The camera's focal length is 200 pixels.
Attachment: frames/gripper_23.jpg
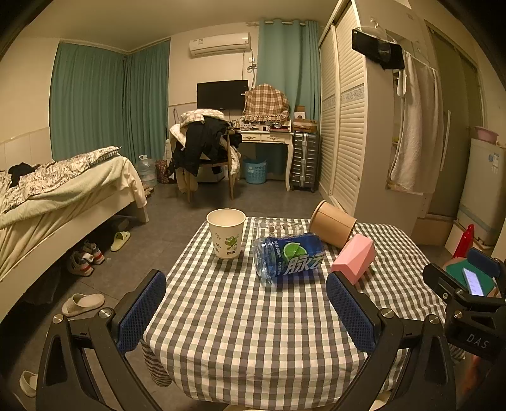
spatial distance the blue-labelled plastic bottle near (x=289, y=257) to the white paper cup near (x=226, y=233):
4 inches
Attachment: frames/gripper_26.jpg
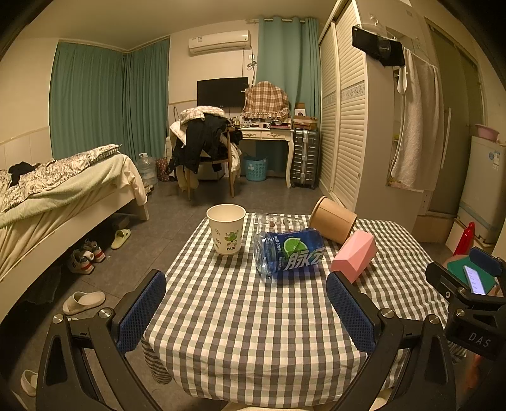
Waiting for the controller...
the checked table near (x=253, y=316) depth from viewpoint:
9 inches
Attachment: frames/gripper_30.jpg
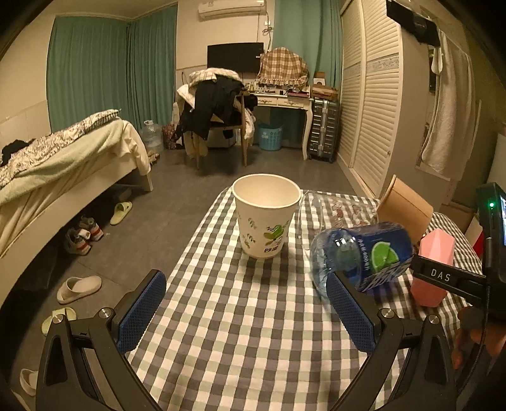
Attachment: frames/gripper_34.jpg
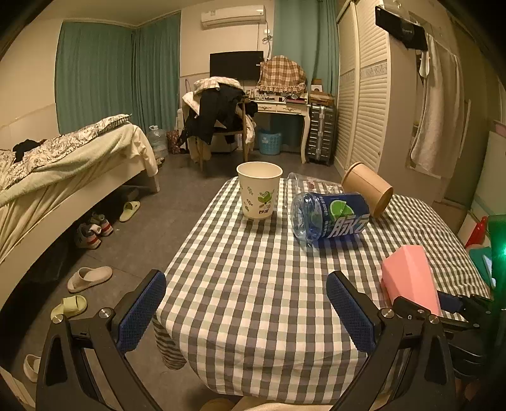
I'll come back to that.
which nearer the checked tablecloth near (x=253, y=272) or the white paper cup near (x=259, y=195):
the checked tablecloth
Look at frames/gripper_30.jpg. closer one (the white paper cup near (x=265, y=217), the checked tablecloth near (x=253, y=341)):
the checked tablecloth
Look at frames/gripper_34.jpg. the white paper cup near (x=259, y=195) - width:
2 inches
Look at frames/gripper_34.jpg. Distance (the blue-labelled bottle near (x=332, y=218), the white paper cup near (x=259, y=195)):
4 inches
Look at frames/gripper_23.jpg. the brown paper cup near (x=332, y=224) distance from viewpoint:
14 inches
